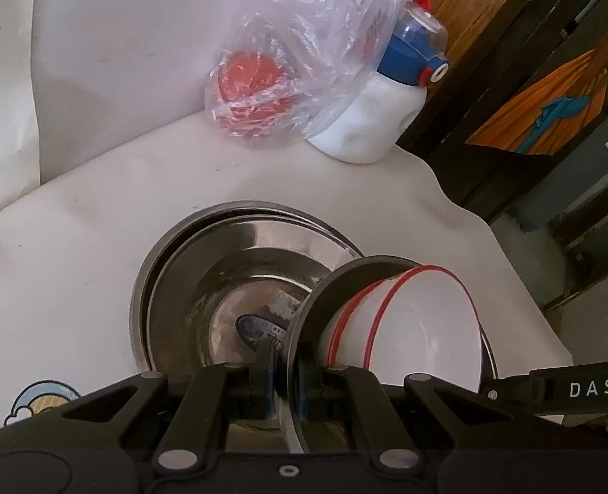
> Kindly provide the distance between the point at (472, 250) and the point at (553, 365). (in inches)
6.7
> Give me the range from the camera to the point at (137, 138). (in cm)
27.5
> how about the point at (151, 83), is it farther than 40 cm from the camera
Nope
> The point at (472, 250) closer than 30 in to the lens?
Yep
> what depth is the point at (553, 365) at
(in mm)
345
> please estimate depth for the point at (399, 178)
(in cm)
37.9
